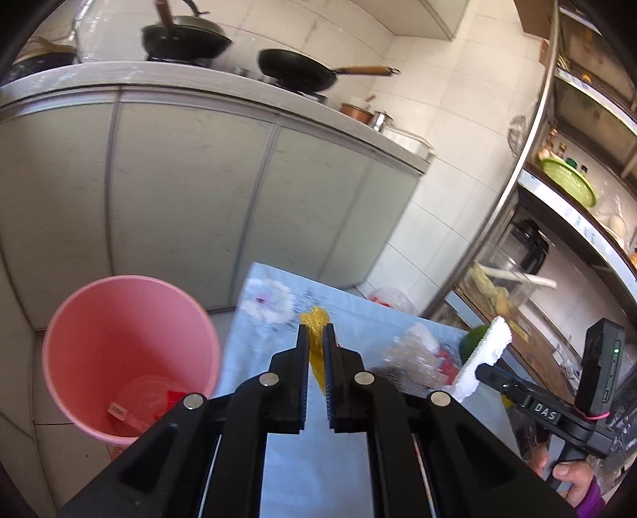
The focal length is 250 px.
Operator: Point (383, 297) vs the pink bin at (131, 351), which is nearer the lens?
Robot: The pink bin at (131, 351) is nearer.
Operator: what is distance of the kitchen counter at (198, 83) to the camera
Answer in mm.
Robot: 347 mm, roughly.
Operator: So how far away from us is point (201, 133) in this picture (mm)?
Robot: 439 mm, roughly.
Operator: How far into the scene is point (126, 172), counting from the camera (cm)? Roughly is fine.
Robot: I'd estimate 38 cm.
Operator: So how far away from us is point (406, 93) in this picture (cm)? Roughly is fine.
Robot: Approximately 98 cm.
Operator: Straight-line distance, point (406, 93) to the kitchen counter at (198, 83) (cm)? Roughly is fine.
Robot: That's roughly 110 cm.
